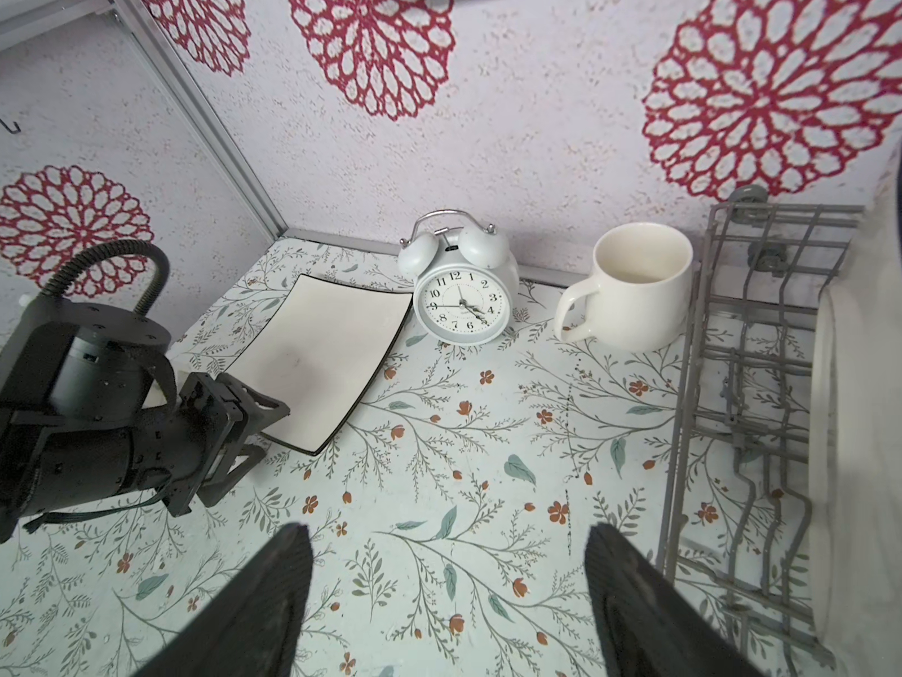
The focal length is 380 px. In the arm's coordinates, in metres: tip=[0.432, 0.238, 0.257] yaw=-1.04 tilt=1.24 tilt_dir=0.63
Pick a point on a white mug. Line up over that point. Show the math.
White mug: pixel (635, 288)
Where the gripper would land: (547, 660)
Offset right in the picture ≈ 0.118 m
Offset up in the picture ≈ 0.218 m
Picture right, in the arm's axes = (cos(yaw), sin(yaw)) = (cos(-1.04), sin(-1.04)) = (0.506, -0.862)
Picture up, in the arm's axes = (-sin(yaw), cos(yaw)) = (0.862, 0.506)
Move = offset right × picture right + offset up × picture up = 0.118 × (0.506, -0.862) + 0.218 × (0.862, 0.506) = (0.248, 0.009) m
Target = tip + move = (0.432, 0.238) + (0.248, 0.009) = (0.680, 0.247) m
Distance to move = √(0.248² + 0.009²) = 0.248 m
Lined up before the move (within 0.02 m)? 0.248 ≥ 0.02, so no
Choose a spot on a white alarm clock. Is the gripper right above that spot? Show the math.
White alarm clock: pixel (459, 266)
Where the gripper would land: (547, 660)
Offset right in the picture ≈ -0.027 m
Offset up in the picture ≈ 0.257 m
Picture right, in the arm's axes = (cos(yaw), sin(yaw)) = (cos(-1.04), sin(-1.04)) = (0.506, -0.862)
Picture up, in the arm's axes = (-sin(yaw), cos(yaw)) = (0.862, 0.506)
Move = offset right × picture right + offset up × picture up = -0.027 × (0.506, -0.862) + 0.257 × (0.862, 0.506) = (0.208, 0.153) m
Target = tip + move = (0.432, 0.238) + (0.208, 0.153) = (0.640, 0.391) m
Distance to move = √(0.208² + 0.153²) = 0.258 m
Lined up (within 0.02 m)? 0.258 ≥ 0.02, so no
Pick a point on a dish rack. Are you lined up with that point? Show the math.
Dish rack: pixel (774, 250)
Where the gripper would land: (547, 660)
Offset right in the picture ≈ 0.262 m
Offset up in the picture ≈ 0.274 m
Picture right, in the arm's axes = (cos(yaw), sin(yaw)) = (cos(-1.04), sin(-1.04)) = (0.506, -0.862)
Picture up, in the arm's axes = (-sin(yaw), cos(yaw)) = (0.862, 0.506)
Move = offset right × picture right + offset up × picture up = 0.262 × (0.506, -0.862) + 0.274 × (0.862, 0.506) = (0.369, -0.087) m
Target = tip + move = (0.432, 0.238) + (0.369, -0.087) = (0.801, 0.151) m
Distance to move = √(0.369² + (-0.087)²) = 0.379 m
Lined up (within 0.02 m)? 0.379 ≥ 0.02, so no
